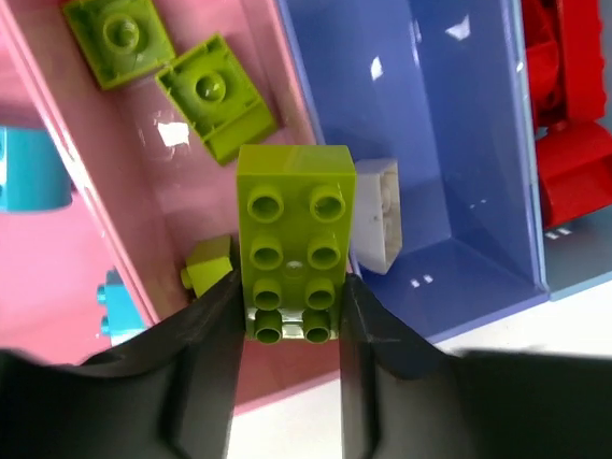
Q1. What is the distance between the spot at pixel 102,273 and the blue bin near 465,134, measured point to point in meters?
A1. 0.185

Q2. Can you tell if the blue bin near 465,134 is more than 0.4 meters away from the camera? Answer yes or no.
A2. no

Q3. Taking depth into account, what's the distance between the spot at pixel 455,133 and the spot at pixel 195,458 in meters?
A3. 0.166

